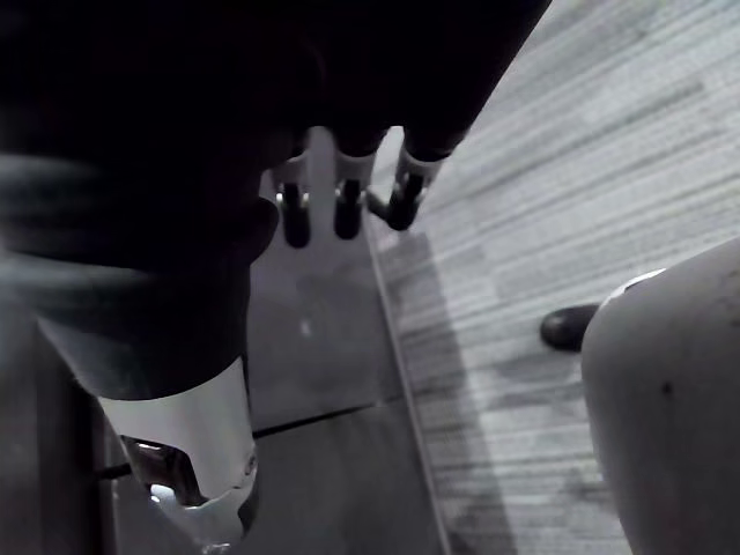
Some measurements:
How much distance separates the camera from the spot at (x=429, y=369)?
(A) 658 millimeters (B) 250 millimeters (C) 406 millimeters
(A)
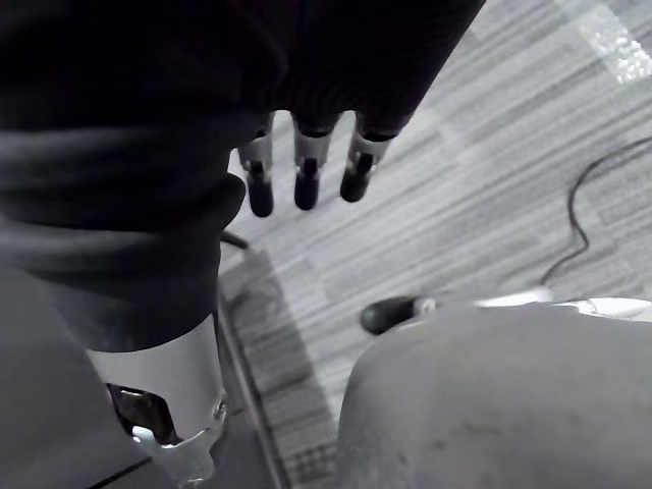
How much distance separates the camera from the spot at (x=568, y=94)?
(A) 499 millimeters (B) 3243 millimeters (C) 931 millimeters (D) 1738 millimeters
(A)
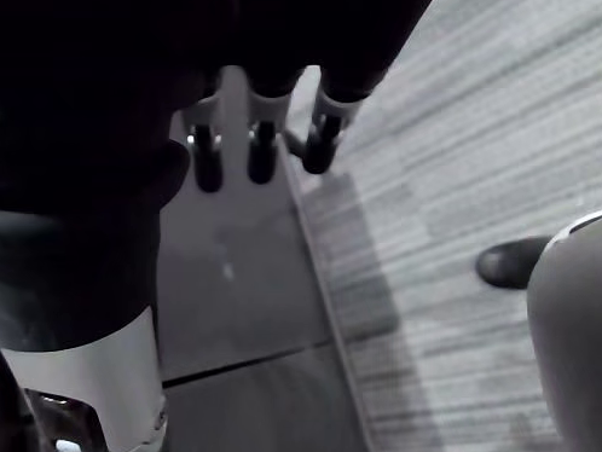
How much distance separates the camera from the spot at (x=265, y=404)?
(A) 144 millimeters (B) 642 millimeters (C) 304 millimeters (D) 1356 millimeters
(C)
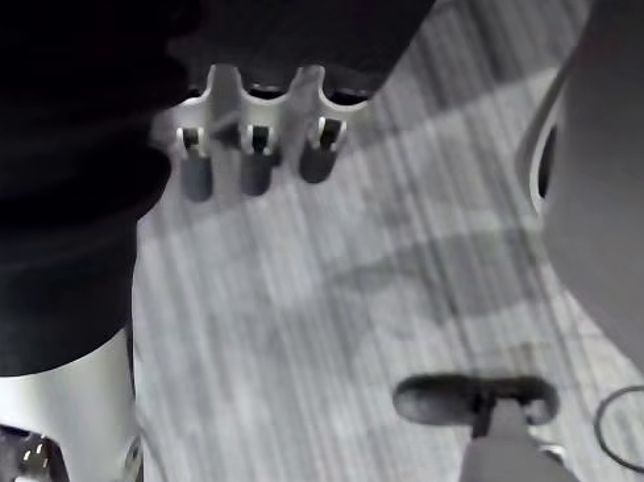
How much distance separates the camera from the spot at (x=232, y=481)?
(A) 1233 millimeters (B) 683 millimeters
(B)
